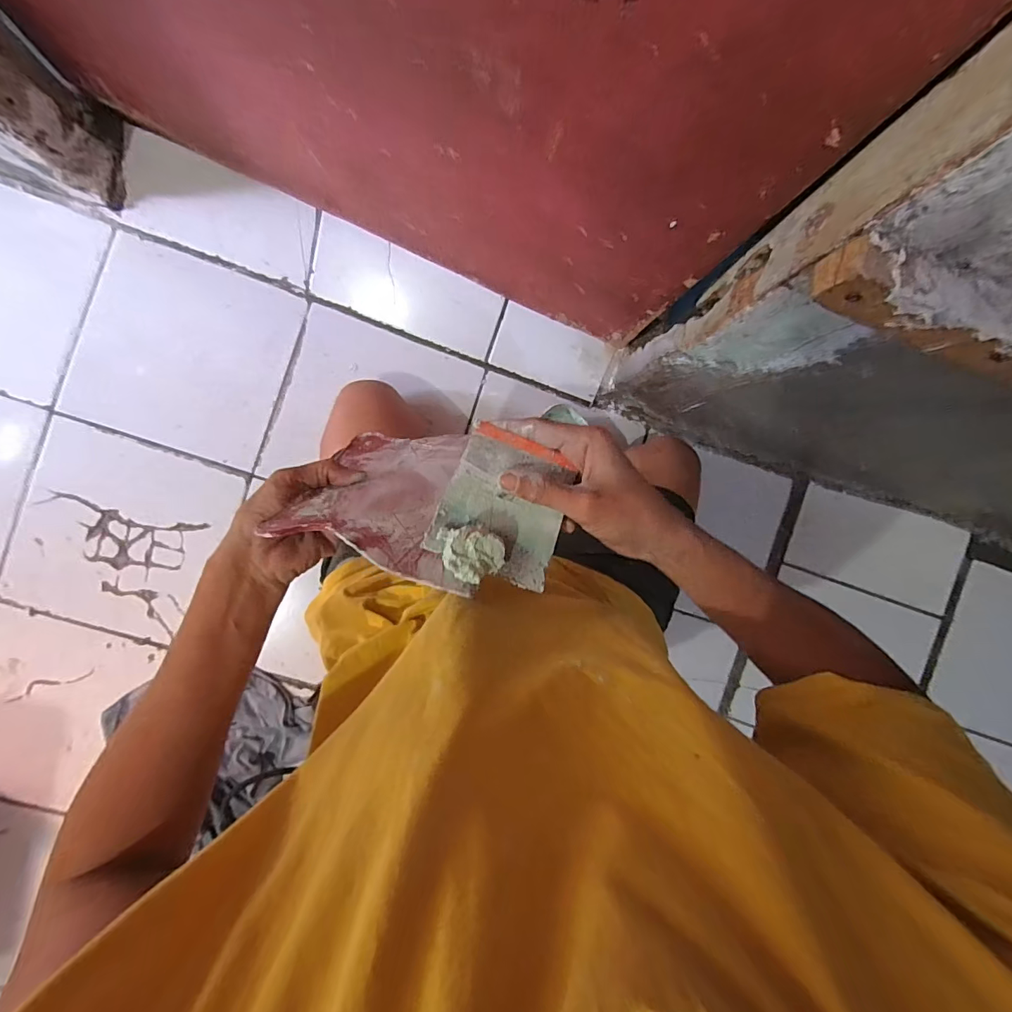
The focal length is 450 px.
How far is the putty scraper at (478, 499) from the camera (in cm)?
30.0
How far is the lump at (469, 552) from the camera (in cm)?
27.2
